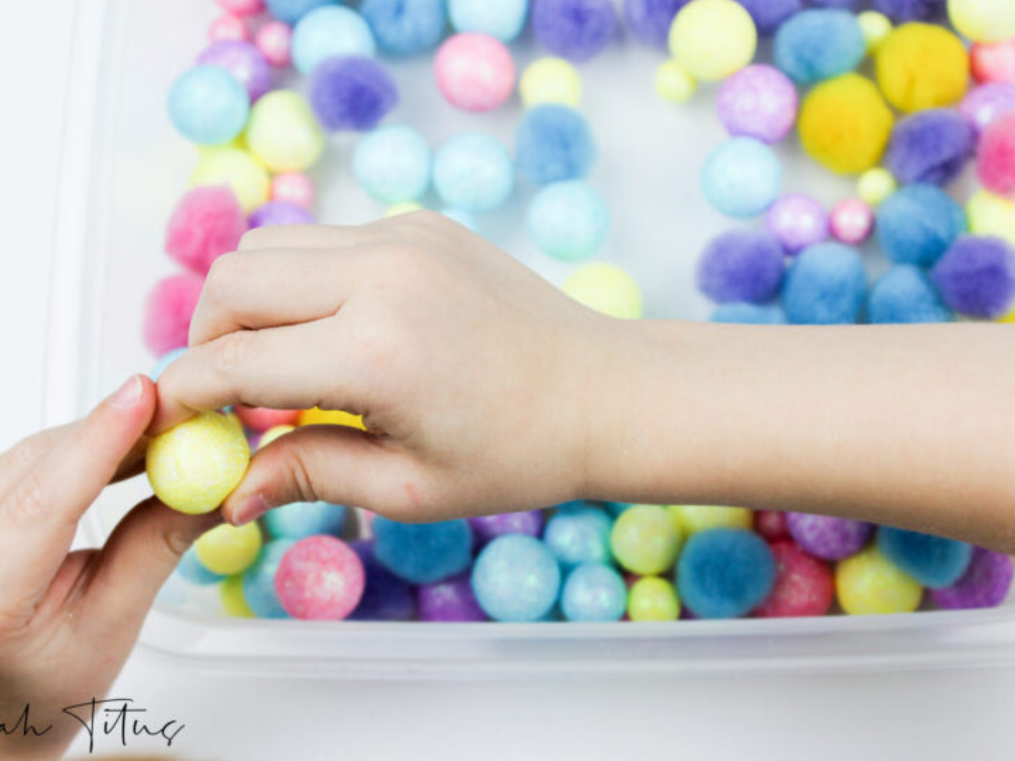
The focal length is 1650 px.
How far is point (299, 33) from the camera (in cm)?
46.7
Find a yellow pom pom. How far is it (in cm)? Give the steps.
Location: (198, 463)
Edge pixels: (154, 494), (242, 431)
Apparent size = √((242 - 154)² + (494 - 431)²) = 108 px
Real size ≈ 2.2 cm
Depth = focal length · real size / apparent size = 1650 · 2.2 / 108 = 33.6 cm
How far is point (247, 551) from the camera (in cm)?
43.1
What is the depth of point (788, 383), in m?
0.339
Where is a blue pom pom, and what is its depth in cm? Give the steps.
Location: (724, 573)
Edge pixels: (678, 589), (774, 556)
Apparent size = √((774 - 678)² + (589 - 556)²) = 102 px
Real size ≈ 2.6 cm
Depth = focal length · real size / apparent size = 1650 · 2.6 / 102 = 42.1 cm
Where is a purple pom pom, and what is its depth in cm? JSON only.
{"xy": [981, 277], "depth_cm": 43.1}
